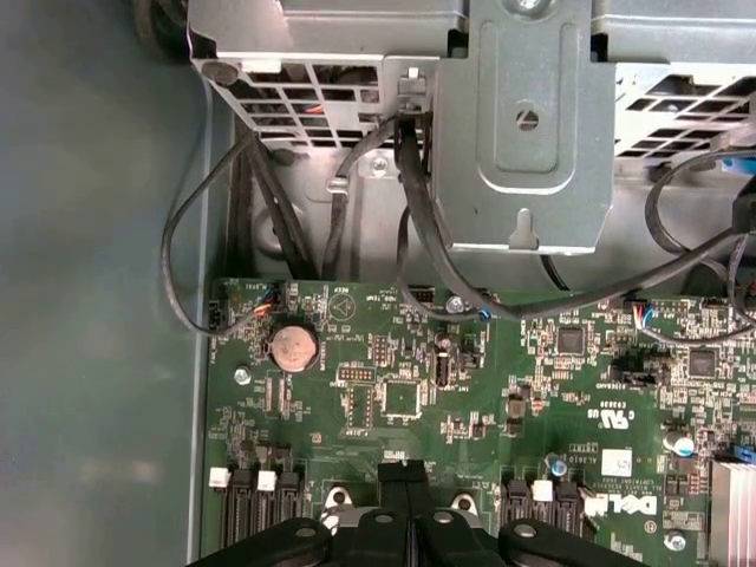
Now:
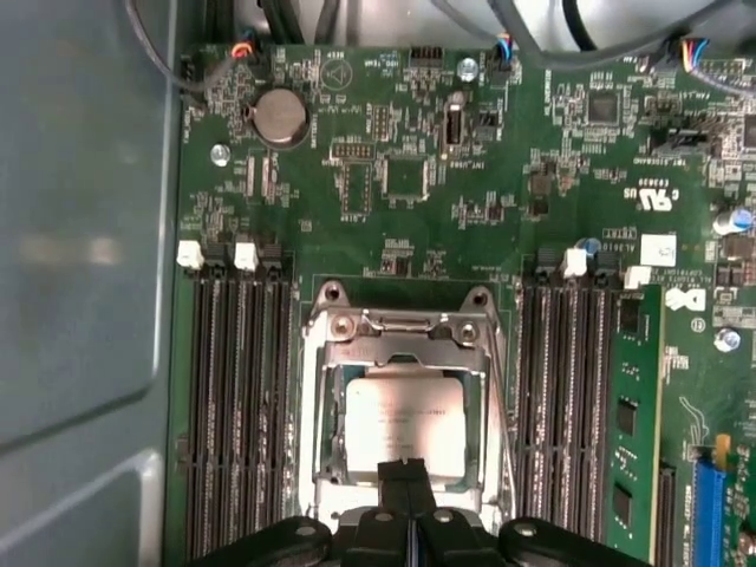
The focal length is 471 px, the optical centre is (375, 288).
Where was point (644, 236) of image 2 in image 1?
[604, 451]
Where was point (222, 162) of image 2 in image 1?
[244, 382]
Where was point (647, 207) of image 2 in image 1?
[607, 425]
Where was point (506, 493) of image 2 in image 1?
out of view
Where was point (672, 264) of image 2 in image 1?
[628, 474]
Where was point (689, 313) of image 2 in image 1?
[642, 516]
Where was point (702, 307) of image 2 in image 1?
[653, 512]
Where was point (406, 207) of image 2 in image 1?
[402, 423]
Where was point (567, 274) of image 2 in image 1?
[536, 498]
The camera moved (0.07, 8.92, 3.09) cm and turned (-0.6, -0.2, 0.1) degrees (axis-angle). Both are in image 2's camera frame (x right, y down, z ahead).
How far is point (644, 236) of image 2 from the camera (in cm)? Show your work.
In image 1: (604, 451)
Lens distortion: small
Corrected for the turn = (604, 451) rotated by (0.6, 0.2, -0.1) degrees = (605, 445)
Shift in y = 445 - 236 = 209 px
Pixels from centre = 445 - 288 = 157 px
Depth = (focal length · move down - pixels from centre · move ahead) / shift = (471 · 8.92 - 157 · 3.09) / 209 = (4201.32 - 485.13) / 209 = 3716.19 / 209 = 17.8 cm
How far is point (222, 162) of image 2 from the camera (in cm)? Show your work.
In image 1: (244, 382)
Lens distortion: small
Corrected for the turn = (244, 382) rotated by (0.6, 0.2, -0.1) degrees = (246, 377)
Shift in y = 377 - 162 = 215 px
Pixels from centre = 377 - 288 = 89 px
Depth = (focal length · move down - pixels from centre · move ahead) / shift = (471 · 8.92 - 89 · 3.09) / 215 = (4201.32 - 275.01) / 215 = 3926.31 / 215 = 18.3 cm
